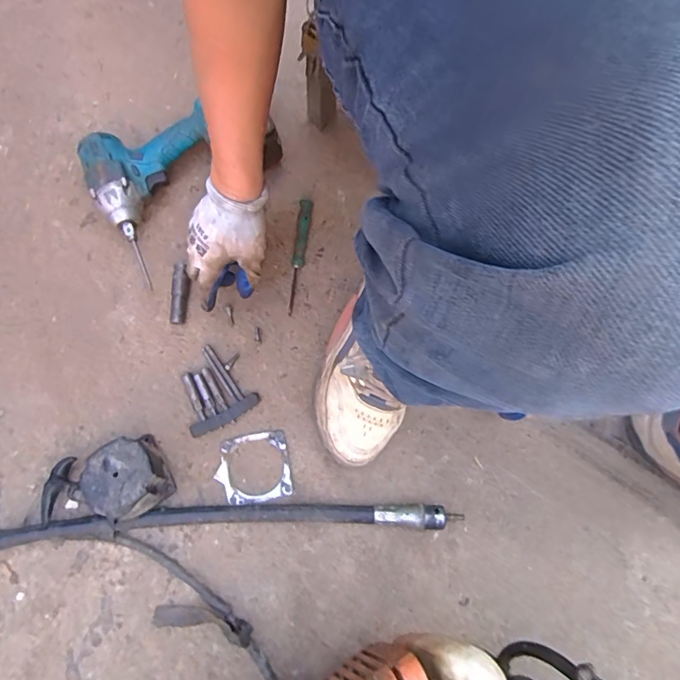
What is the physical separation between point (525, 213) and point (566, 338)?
3.5cm

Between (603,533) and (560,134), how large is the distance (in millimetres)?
612

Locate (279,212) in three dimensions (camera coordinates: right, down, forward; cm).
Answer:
(-8.2, -17.4, 63.8)

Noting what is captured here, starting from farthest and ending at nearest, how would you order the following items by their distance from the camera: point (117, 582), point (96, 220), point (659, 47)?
point (96, 220), point (117, 582), point (659, 47)

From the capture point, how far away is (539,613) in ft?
1.811

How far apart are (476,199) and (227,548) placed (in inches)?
21.43

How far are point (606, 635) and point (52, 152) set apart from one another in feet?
3.068

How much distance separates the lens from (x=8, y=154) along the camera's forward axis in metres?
0.631

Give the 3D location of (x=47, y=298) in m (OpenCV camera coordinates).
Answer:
(-0.377, -0.053, 0.603)

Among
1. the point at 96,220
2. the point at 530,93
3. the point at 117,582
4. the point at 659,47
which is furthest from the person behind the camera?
the point at 96,220

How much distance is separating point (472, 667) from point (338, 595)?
198 mm

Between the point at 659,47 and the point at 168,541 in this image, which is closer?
the point at 659,47

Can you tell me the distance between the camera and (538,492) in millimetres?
589

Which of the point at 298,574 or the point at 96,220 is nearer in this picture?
the point at 298,574

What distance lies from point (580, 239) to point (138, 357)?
577 mm

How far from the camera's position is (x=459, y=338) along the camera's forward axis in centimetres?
15.3

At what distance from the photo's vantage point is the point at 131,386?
1.911 ft

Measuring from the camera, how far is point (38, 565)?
0.554 meters

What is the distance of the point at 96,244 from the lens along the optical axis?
0.616 metres

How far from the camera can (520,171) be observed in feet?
0.407

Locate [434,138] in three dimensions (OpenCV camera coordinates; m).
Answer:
(0.031, -0.067, 0.154)

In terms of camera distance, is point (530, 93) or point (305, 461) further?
point (305, 461)

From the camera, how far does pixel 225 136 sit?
1.468 ft
